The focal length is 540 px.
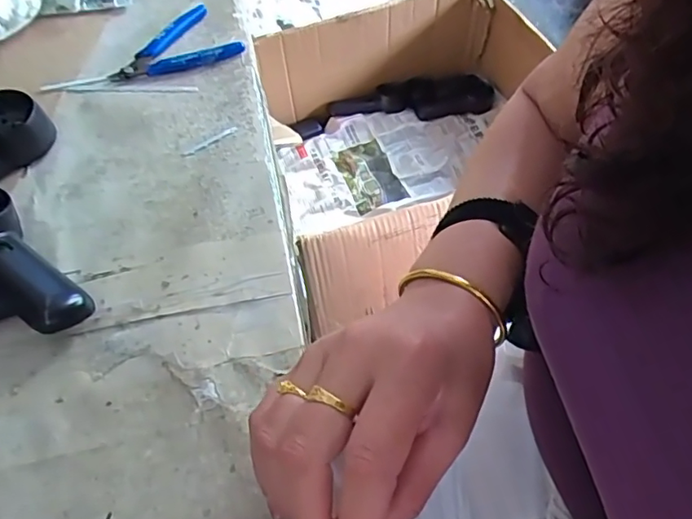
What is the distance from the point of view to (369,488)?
0.637 ft

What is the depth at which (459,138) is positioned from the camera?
970mm

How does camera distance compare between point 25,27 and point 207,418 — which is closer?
point 207,418

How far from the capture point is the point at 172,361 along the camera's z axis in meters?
0.364

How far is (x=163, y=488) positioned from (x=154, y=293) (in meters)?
0.136

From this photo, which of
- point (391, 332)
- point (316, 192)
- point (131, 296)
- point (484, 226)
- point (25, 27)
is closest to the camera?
point (391, 332)

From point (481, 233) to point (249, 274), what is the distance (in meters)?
0.175

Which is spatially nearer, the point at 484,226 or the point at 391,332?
the point at 391,332

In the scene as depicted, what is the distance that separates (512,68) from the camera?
1.062 metres

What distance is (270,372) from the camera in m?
0.359

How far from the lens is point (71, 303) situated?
1.211 feet

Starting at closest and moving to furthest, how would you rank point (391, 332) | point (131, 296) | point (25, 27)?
1. point (391, 332)
2. point (131, 296)
3. point (25, 27)

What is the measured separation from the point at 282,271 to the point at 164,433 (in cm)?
13.5

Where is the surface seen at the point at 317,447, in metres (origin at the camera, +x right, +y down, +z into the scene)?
(-0.011, 0.072, 0.204)

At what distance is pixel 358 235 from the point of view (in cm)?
66.3

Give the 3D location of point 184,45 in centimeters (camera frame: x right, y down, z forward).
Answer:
(-15.7, -20.8, 54.5)

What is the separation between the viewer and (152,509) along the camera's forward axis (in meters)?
0.315

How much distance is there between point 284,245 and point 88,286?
0.143 meters

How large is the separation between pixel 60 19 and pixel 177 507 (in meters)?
0.503

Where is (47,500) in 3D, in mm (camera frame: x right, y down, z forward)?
(-174, 141, 320)

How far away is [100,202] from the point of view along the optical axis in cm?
44.3

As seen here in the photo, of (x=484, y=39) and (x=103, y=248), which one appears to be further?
(x=484, y=39)

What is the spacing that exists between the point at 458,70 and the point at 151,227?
0.799 metres
